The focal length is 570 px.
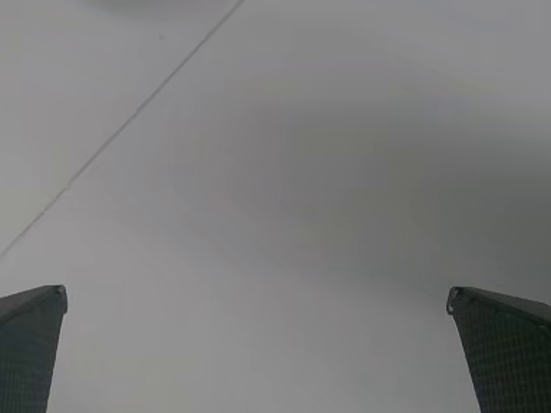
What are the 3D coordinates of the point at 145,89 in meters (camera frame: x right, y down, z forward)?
(-0.078, -0.070, 0.340)

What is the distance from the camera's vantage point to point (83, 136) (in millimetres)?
329

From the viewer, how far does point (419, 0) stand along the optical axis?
337 millimetres

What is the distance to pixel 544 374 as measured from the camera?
79 millimetres

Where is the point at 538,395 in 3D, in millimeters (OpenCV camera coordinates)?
(36, 26, 80)

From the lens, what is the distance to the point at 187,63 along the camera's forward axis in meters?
0.34

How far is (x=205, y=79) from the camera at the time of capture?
33.6cm

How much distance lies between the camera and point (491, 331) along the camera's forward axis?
90 millimetres

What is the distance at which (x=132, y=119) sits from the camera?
32.9cm

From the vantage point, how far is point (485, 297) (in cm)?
9.1

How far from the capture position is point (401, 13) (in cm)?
33.4

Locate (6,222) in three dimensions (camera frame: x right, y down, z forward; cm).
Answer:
(-15.3, 0.9, 30.6)

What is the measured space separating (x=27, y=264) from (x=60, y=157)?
0.231 ft
